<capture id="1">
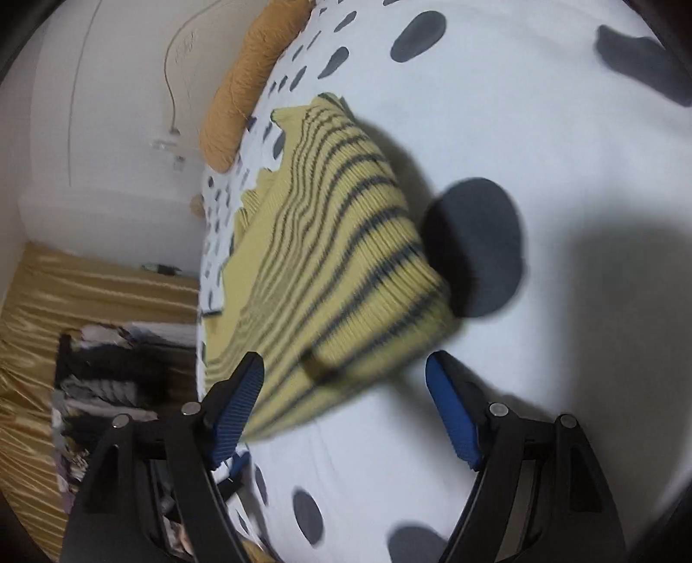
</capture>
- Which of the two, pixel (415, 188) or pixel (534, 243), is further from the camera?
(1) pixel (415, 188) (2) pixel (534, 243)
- 1
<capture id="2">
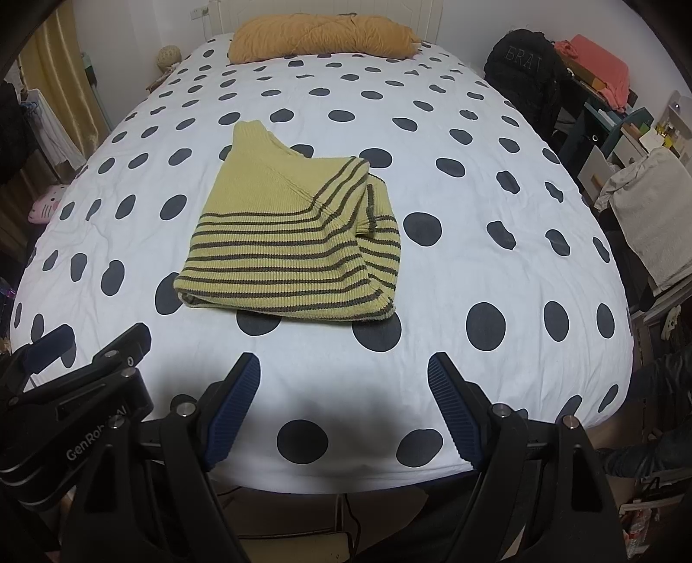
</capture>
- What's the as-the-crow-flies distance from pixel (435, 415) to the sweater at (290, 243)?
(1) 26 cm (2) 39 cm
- 1
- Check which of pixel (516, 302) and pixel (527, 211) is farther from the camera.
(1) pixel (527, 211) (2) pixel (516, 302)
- 1
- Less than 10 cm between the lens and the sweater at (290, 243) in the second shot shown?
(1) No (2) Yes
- 1
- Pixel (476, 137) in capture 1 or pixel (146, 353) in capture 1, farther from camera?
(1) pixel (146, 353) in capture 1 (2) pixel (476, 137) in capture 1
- 1
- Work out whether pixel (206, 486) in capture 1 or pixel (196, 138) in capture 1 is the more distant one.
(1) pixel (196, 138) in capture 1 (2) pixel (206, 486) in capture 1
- 1
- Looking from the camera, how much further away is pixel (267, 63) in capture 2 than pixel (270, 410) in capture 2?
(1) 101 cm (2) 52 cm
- 2
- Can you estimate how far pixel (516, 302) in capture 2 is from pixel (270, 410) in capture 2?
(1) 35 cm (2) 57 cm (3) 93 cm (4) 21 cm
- 1
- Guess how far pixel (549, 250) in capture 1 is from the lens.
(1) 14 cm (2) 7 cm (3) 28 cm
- 2
